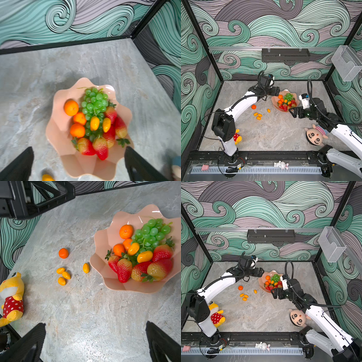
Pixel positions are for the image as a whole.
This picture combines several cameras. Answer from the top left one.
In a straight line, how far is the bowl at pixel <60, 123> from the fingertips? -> 20.1 cm
